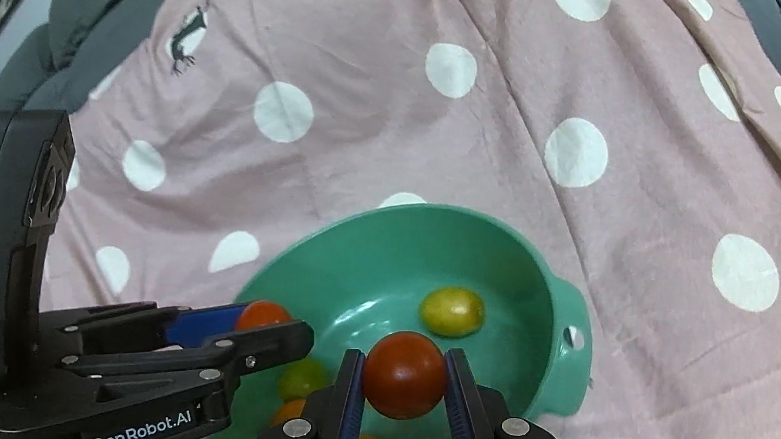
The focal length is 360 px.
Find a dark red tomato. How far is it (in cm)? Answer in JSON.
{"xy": [404, 371], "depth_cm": 10.6}
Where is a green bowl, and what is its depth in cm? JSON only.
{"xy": [358, 280], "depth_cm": 27.7}
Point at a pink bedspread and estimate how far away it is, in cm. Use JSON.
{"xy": [528, 63], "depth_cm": 32.3}
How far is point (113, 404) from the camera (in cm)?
6.6
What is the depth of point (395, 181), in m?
0.402
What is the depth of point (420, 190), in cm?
39.4
